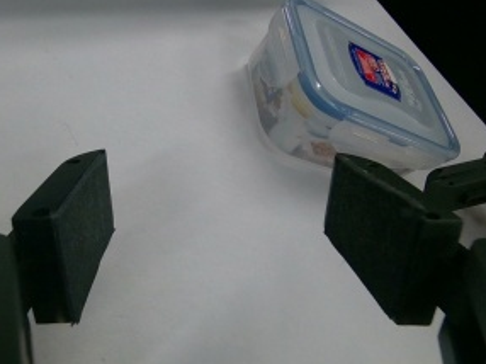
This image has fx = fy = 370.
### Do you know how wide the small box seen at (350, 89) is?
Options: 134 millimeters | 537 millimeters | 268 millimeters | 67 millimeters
134 millimeters

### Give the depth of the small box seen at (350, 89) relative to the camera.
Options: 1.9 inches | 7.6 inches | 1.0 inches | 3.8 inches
7.6 inches

